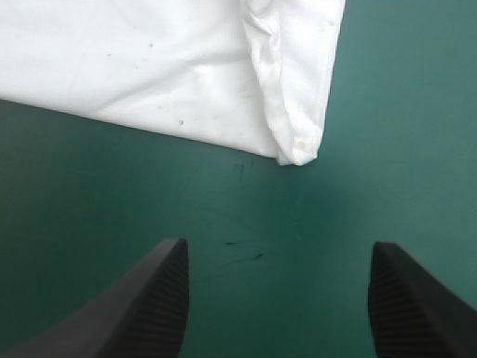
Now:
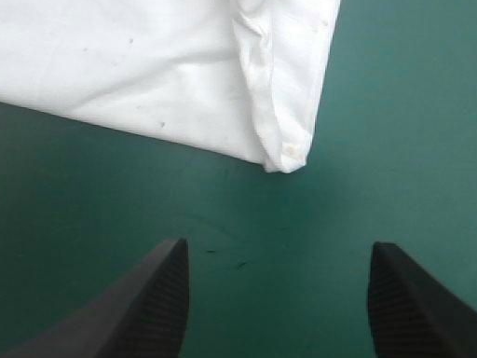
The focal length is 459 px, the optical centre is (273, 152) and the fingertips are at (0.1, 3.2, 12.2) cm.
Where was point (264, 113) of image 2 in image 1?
[275, 108]
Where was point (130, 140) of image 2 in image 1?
[153, 138]
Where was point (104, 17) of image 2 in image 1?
[126, 24]
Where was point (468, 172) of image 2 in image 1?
[473, 167]
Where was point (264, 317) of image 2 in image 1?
[280, 308]
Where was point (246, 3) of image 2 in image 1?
[255, 4]
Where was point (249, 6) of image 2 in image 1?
[258, 7]
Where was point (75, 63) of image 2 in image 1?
[100, 68]
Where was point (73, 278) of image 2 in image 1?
[99, 271]
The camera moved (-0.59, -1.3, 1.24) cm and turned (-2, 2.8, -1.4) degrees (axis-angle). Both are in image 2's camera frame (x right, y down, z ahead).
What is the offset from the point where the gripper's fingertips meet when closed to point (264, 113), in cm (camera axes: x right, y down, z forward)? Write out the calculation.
Same point in image 1: (275, 108)
Lens distortion: small
Corrected for the turn = (275, 108) rotated by (2, -2.8, 1.4) degrees = (254, 92)
Shift in y = 92 − 113 = -21 px
Pixels from centre = 92 − 152 = -60 px
Depth = (focal length × move down − pixels from centre × move ahead) / shift = (459 × (-1.3) − (-60) × 1.24) / (-21) = (-596.7 − (-74.4)) / (-21) = -522.3 / (-21) = 24.9 cm
Right of the camera = (x − centre x) × depth / focal length = (264 − 273) × 24.9 / 459 = -0.5 cm
Down from the camera = (y − centre y) × depth / focal length = (113 − 152) × 24.9 / 459 = -2.1 cm
Offset = (right, down, depth) − fingertips = (-0.5, -2.1, 24.9) − (0.1, 3.2, 12.2) = (-0.6, -5.3, 12.7) cm
If I closed now, would that point be between the fingertips? no
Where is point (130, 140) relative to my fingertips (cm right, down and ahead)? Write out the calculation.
Same point in image 1: (153, 138)
Lens distortion: small
Corrected for the turn = (153, 138) rotated by (2, -2.8, 1.4) degrees = (129, 118)
Shift in y = 118 − 140 = -22 px
Pixels from centre = 118 − 152 = -34 px
Depth = (focal length × move down − pixels from centre × move ahead) / shift = (459 × (-1.3) − (-34) × 1.24) / (-22) = (-596.7 − (-42.16)) / (-22) = -554.54 / (-22) = 25.2 cm
Right of the camera = (x − centre x) × depth / focal length = (130 − 273) × 25.2 / 459 = -7.9 cm
Down from the camera = (y − centre y) × depth / focal length = (140 − 152) × 25.2 / 459 = -0.7 cm
Offset = (right, down, depth) − fingertips = (-7.9, -0.7, 25.2) − (0.1, 3.2, 12.2) = (-8.0, -3.9, 13.0) cm
If I closed now, would that point be between the fingertips? no
